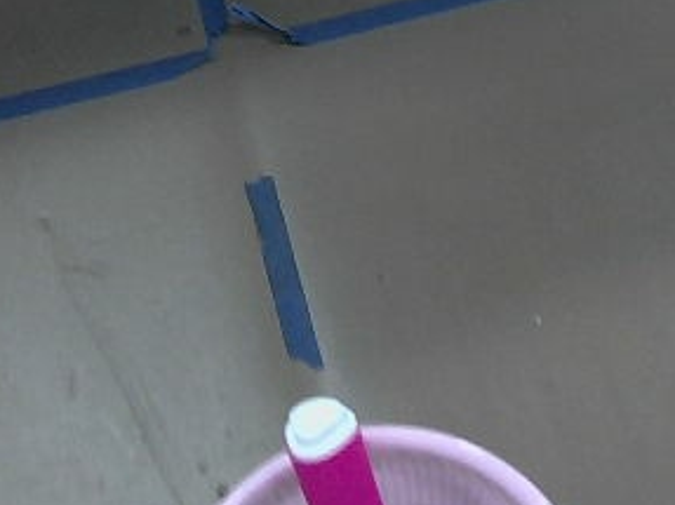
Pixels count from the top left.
The distance from the camera to the surface at 45,36 exceeds that to the surface at 375,461 by 171 millimeters.
As the crow flies, the surface at 92,353 to the surface at 563,167 is 169 millimeters.
A string stretched from the surface at 410,52 to the surface at 45,36 would measure 138 millimeters.
The distance between the lens and the surface at 535,280 is 358 millimeters.
From the viewpoint of this photo, the surface at 92,353 is 362 millimeters away.
The distance between the lens and the surface at 410,52 is 401 millimeters.
The range from the camera to the surface at 405,177 is 378 millimeters.
The distance between the lens and the surface at 563,167 is 375 millimeters.
